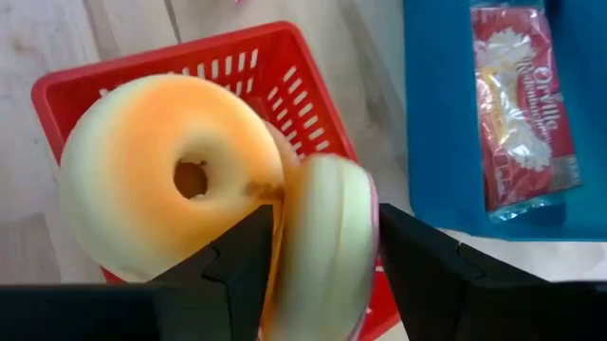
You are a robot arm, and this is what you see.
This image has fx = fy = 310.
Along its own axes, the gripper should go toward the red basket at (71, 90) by 107 mm left and 41 mm up.
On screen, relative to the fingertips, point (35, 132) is higher.
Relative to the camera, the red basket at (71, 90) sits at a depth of 127 mm.
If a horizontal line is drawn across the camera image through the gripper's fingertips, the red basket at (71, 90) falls above it.
